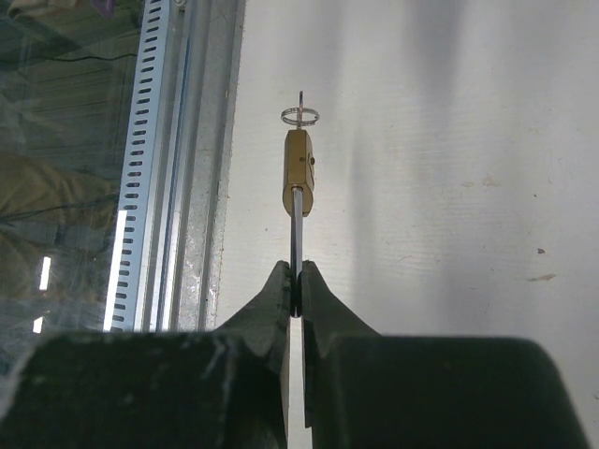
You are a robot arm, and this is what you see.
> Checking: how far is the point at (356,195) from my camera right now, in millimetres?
271 millimetres
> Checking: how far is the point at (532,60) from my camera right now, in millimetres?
238 millimetres
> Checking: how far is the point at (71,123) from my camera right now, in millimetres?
416 millimetres
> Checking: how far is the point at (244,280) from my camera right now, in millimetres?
297 millimetres
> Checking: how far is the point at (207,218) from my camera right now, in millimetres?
322 millimetres
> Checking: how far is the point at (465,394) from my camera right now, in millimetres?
31 millimetres
